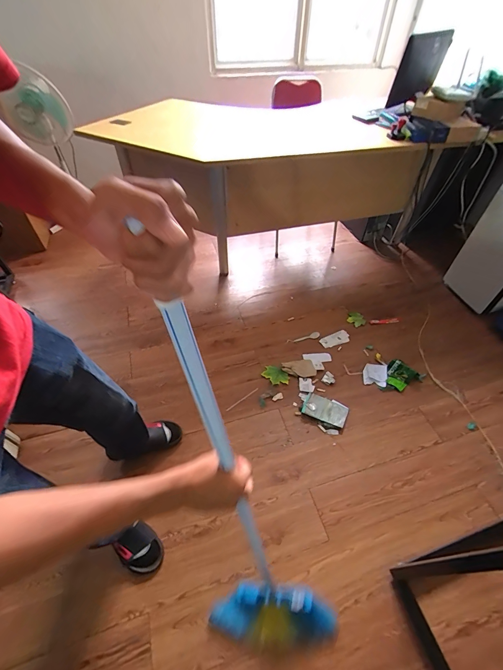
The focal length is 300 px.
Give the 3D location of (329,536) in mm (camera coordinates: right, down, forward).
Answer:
(265, 689, 1040)

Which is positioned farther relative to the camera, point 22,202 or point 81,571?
point 81,571

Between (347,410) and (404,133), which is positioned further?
(404,133)

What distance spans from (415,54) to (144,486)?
2.674m

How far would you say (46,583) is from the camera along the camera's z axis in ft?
3.096

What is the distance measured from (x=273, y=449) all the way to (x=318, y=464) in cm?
18.5

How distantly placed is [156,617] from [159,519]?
0.838 feet

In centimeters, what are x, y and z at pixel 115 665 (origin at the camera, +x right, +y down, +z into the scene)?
(-37.8, 92.1, 84.7)

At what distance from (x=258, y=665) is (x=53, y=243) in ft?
7.880

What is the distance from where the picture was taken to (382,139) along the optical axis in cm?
156.4

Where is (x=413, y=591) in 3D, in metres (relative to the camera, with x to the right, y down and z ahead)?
(0.500, 0.791, 0.936)

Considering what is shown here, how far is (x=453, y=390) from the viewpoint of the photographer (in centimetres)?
137.7

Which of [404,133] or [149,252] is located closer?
[149,252]

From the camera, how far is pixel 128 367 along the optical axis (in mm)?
1504

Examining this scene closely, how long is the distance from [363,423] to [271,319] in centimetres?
74.2

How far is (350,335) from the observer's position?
1613mm

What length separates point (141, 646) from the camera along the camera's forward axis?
2.859 feet

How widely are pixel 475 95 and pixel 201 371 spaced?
175.8 centimetres

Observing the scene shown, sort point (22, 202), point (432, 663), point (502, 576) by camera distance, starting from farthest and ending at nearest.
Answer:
point (502, 576)
point (432, 663)
point (22, 202)

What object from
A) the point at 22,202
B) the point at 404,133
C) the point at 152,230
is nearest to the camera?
the point at 152,230

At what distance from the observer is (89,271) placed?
198.8cm

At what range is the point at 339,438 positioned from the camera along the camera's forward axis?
49.38 inches

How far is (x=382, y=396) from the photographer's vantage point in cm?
138.0
